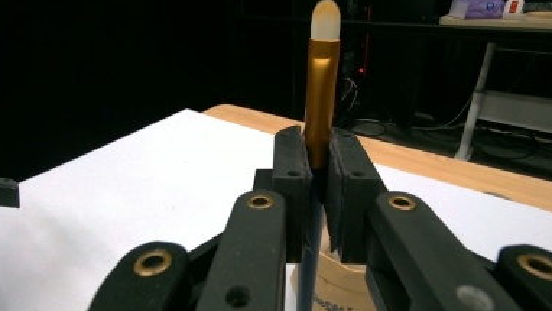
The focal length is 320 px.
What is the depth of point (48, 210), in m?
0.381
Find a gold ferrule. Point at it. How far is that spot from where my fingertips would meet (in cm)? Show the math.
Where the fingertips would meet: at (310, 160), depth ≈ 11.2 cm
Gold ferrule: at (322, 52), depth ≈ 8.8 cm
Forward = object depth - fingertip depth = 8.8 - 11.2 = -2.4 cm
Right of the fingertips ≈ 0.2 cm
Down from the fingertips ≈ -3.1 cm
Total distance = √(forward² + right² + down²) = √((-2.4)² + 0.2² + (-3.1)²) = 3.9 cm
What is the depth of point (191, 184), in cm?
41.6
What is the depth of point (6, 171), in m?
0.948
